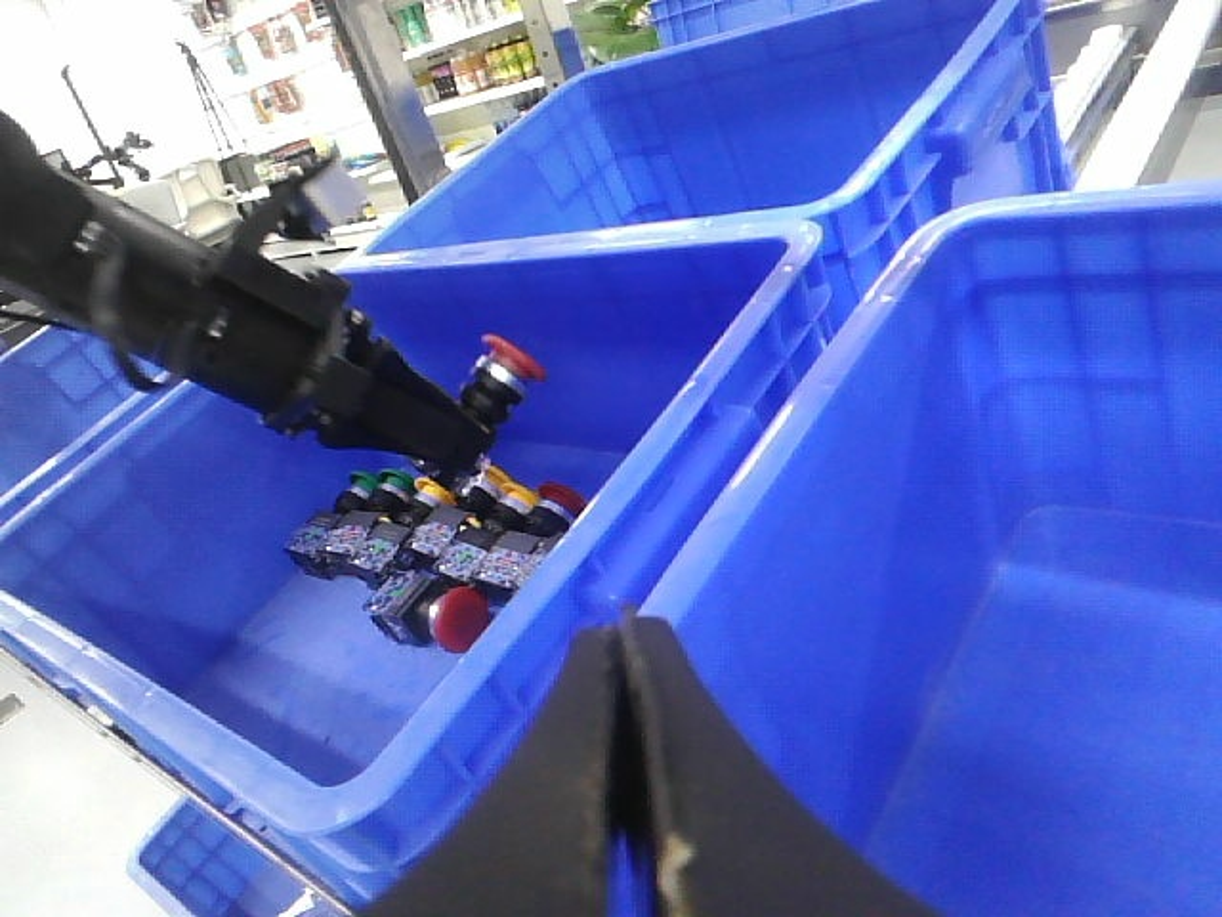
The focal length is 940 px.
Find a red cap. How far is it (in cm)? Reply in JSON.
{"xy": [464, 616], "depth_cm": 54.8}
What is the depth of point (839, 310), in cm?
45.4
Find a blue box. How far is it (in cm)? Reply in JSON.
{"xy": [863, 119], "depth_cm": 73.0}
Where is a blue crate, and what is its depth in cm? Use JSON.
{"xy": [944, 600], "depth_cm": 40.3}
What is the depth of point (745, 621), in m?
0.294
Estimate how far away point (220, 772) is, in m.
0.302
